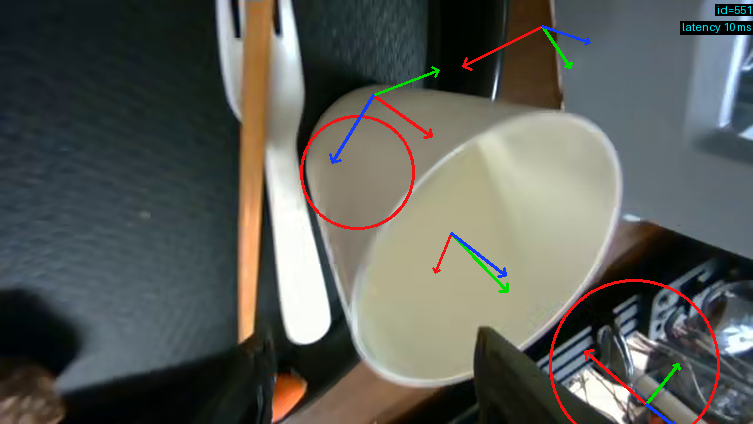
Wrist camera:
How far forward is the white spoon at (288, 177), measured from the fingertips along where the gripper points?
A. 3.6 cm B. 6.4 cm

B

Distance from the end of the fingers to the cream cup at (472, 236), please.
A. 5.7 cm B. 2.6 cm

A

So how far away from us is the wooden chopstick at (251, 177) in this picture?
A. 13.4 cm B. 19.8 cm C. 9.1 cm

A

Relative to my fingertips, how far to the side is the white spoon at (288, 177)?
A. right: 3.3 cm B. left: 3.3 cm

B

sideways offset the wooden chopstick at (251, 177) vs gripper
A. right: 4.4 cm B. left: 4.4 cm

B

